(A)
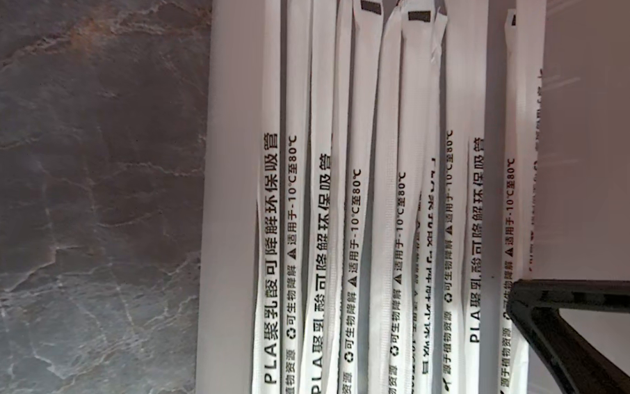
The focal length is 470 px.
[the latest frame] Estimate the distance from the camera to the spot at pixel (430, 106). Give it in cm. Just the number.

22

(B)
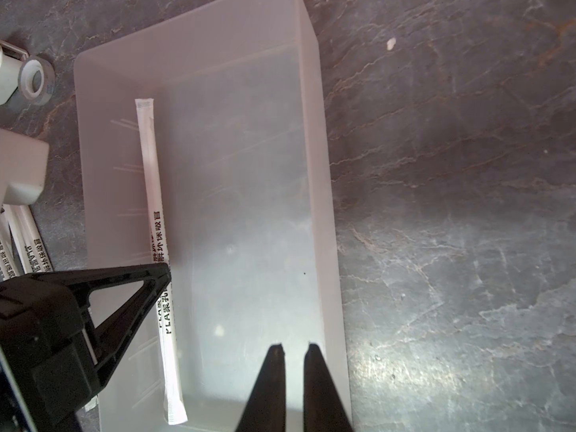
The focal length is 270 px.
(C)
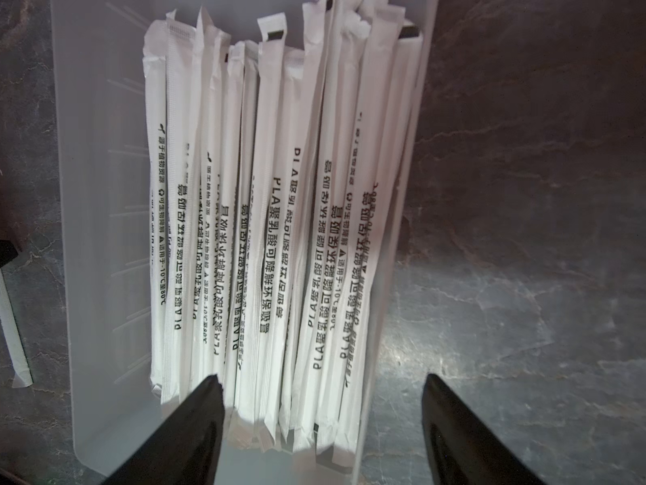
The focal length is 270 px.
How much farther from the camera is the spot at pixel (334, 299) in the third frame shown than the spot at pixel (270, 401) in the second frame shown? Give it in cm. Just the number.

9

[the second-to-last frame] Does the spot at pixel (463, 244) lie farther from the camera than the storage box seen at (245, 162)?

Nope.

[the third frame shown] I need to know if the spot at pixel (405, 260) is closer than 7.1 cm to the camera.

Nope.

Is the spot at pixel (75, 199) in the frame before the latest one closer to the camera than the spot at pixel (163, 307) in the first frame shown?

Nope.

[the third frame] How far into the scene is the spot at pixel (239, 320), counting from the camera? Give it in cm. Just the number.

18

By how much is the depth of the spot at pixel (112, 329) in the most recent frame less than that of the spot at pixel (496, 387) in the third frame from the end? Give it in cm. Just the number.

6

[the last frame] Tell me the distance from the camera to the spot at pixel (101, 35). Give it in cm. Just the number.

15

